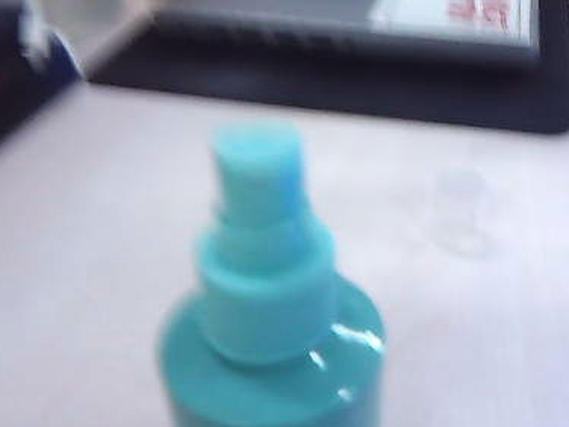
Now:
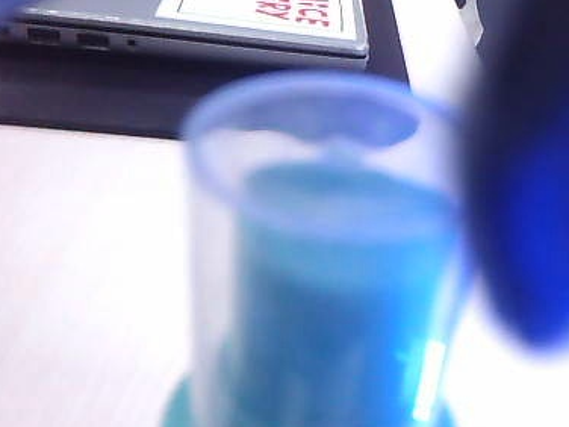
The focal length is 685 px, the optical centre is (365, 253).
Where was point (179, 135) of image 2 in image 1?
[379, 114]
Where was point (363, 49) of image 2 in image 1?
[536, 48]
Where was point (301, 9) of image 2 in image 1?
[485, 11]
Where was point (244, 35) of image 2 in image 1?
[435, 34]
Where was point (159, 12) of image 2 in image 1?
[370, 17]
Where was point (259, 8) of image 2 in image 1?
[450, 10]
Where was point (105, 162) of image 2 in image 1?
[324, 133]
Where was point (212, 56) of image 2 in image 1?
[408, 51]
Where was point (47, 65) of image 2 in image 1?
[285, 60]
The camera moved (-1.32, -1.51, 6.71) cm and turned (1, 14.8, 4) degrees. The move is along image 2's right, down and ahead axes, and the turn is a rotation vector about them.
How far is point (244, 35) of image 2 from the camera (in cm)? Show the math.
Match in image 1: (435, 34)
Lens distortion: small
Corrected for the turn = (435, 34) rotated by (-1, -14.8, -4) degrees = (242, 47)
Disparity in y = 47 - 35 = 12 px
Pixels from centre = 47 - 253 = -206 px
Depth = (focal length * move down - pixels from centre * move ahead) / disparity = (685 * (-1.51) - (-206) * 6.71) / 12 = (-1034.35 - (-1382.26)) / 12 = 347.91 / 12 = 29.0 cm
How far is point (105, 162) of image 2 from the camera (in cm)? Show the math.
Match in image 1: (324, 133)
Lens distortion: small
Corrected for the turn = (324, 133) rotated by (-1, -14.8, -4) degrees = (131, 149)
Disparity in x = 131 - 105 = 26 px
Pixels from centre = 131 - 365 = -234 px
Depth = (focal length * move right - pixels from centre * move ahead) / disparity = (685 * (-1.32) - (-234) * 6.71) / 26 = (-904.2 - (-1570.14)) / 26 = 665.94 / 26 = 25.6 cm
